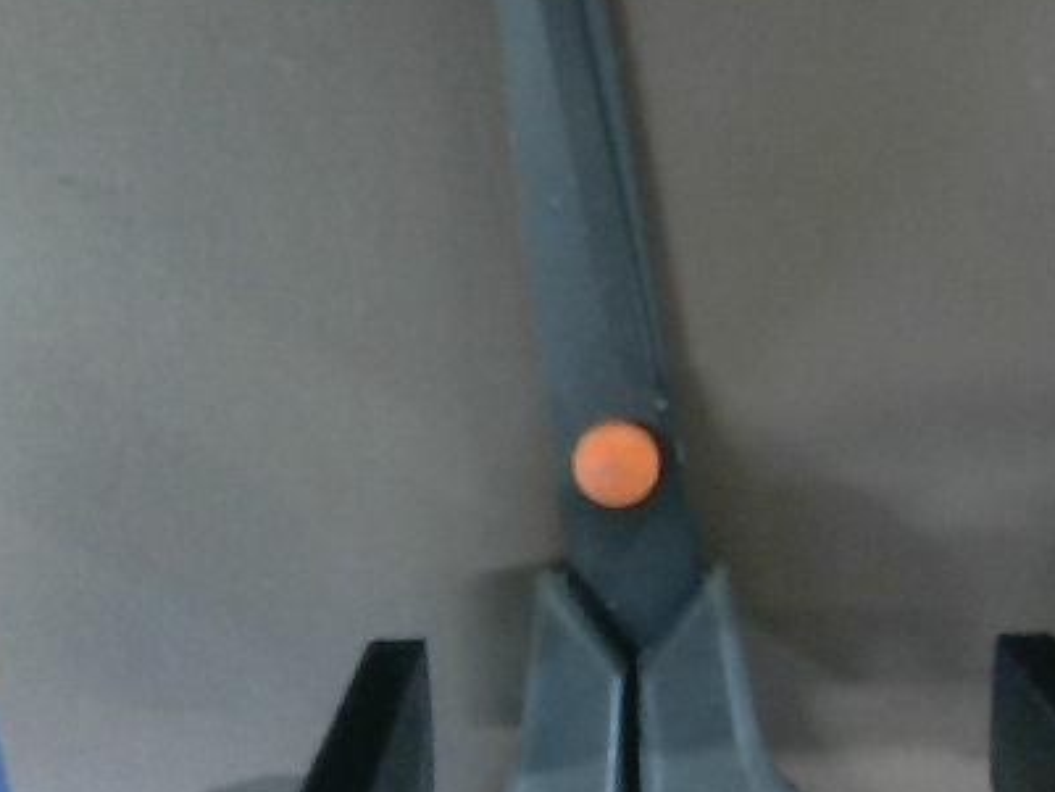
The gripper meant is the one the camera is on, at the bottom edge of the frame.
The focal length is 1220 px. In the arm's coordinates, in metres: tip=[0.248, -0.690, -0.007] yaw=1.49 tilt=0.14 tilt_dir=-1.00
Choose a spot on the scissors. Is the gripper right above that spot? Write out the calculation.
Scissors: at (643, 743)
Where the gripper would land: (706, 782)
Error right in the image ≈ -0.007 m
Error up in the image ≈ 0.014 m
Image right, in the arm's axes = (cos(yaw), sin(yaw)) = (cos(1.49), sin(1.49)) = (0.081, 0.997)
Image up, in the arm's axes = (-sin(yaw), cos(yaw)) = (-0.997, 0.081)
Move = error right × image right + error up × image up = -0.007 × (0.081, 0.997) + 0.014 × (-0.997, 0.081) = (-0.015, -0.006) m
New position = tip + move = (0.248, -0.690) + (-0.015, -0.006) = (0.233, -0.696) m
Distance to move = √((-0.015)² + (-0.006)²) = 0.016 m
Lined up (within 0.02 m)? 0.016 < 0.02, so yes
